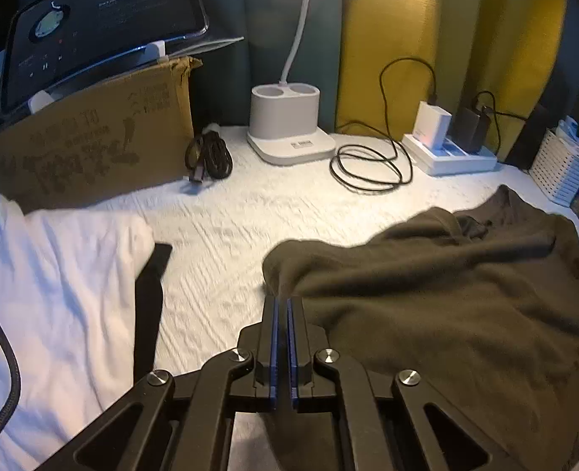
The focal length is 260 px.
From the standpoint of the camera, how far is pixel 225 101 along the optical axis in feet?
1.040

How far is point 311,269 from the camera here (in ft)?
0.555

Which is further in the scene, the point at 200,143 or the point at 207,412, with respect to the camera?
the point at 200,143

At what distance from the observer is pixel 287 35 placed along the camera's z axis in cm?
24.7

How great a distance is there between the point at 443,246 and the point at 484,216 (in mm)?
120

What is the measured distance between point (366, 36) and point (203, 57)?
209mm

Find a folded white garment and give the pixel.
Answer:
(44, 297)

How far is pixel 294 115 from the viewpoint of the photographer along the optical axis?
303mm

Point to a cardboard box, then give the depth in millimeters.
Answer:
(86, 146), 187 millimeters

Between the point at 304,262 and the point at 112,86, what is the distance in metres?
0.225

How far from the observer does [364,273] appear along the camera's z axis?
0.542 ft

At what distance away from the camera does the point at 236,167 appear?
290 millimetres

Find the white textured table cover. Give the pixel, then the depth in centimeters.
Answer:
(224, 230), 22.2 centimeters

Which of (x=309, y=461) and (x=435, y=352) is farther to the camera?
(x=435, y=352)

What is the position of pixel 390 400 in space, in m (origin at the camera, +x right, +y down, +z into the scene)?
(0.030, 0.048, 0.060)

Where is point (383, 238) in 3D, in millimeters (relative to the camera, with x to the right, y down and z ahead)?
(79, 2, 209)

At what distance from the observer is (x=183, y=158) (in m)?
0.249

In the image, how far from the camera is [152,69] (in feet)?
0.556

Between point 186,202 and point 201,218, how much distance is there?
0.098 feet

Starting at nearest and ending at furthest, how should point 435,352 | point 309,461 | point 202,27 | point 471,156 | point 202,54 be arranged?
point 309,461 < point 435,352 < point 202,27 < point 202,54 < point 471,156

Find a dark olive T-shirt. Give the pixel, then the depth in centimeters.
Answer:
[443,297], 16.8 centimeters
